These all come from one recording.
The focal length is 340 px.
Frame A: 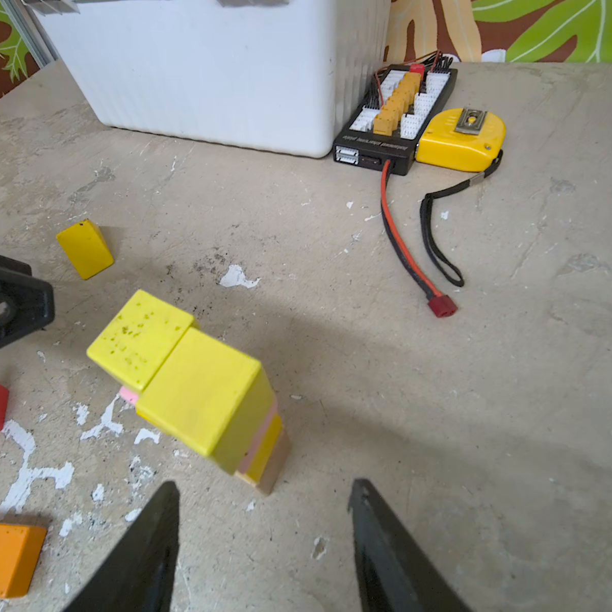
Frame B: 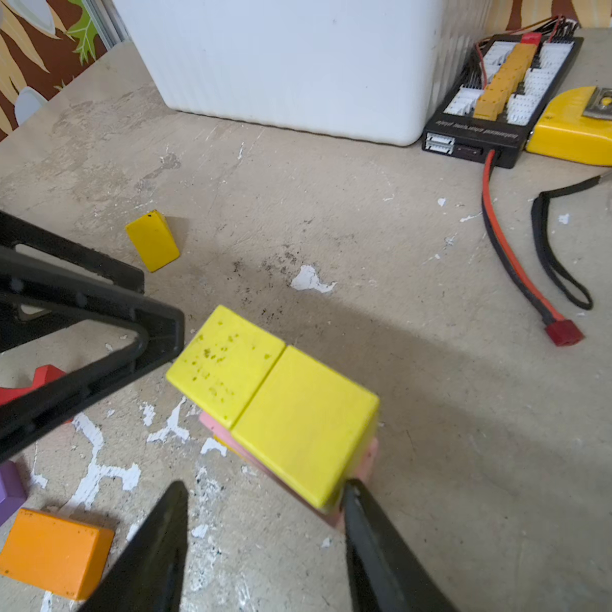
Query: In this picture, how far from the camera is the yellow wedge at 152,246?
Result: 28.8 cm.
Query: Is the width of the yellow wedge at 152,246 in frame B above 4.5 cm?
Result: No.
